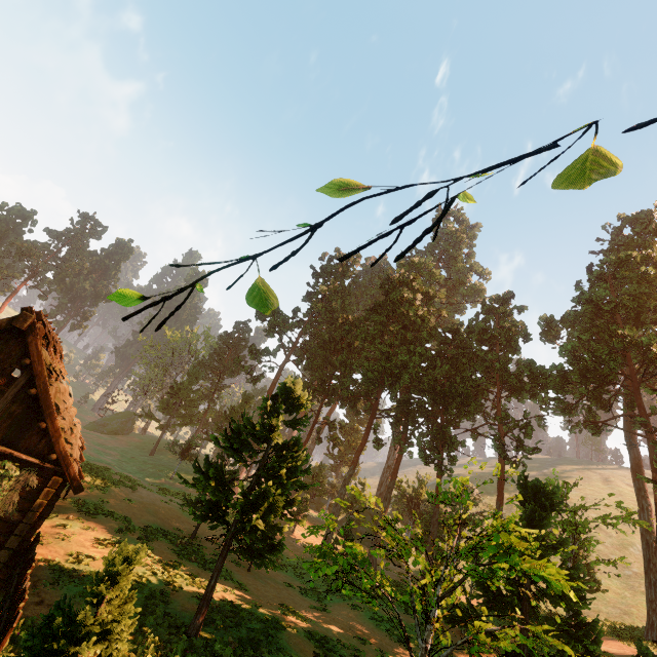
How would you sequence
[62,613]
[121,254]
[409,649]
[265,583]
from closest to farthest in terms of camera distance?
[62,613]
[409,649]
[265,583]
[121,254]

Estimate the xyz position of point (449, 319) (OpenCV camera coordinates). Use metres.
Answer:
(21.55, -1.56, 58.69)

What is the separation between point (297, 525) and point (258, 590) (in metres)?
18.5

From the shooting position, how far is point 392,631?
17359mm

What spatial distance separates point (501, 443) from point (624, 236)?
33.1m

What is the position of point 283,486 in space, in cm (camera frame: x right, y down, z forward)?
(-162, 570, 1189)

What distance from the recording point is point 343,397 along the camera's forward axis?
117 ft

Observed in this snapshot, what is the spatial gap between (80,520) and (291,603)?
11812 mm

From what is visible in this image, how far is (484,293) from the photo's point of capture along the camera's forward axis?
176 ft

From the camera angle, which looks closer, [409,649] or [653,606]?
[409,649]

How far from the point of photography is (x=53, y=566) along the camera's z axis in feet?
40.7

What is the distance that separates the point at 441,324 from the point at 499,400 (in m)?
27.3

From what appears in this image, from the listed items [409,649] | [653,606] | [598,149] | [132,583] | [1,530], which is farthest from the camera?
[653,606]

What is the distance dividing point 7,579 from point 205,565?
352 inches

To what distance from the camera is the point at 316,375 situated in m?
38.3

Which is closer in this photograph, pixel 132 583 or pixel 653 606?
pixel 132 583

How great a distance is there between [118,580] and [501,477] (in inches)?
1214

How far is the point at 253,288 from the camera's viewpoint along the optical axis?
2.91 metres

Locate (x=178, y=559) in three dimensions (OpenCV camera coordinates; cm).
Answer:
(-770, 1185, 1681)

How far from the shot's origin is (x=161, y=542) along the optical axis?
61.3 ft

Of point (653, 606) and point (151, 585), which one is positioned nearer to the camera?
point (151, 585)

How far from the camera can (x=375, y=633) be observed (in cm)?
1662

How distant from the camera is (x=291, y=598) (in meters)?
18.4
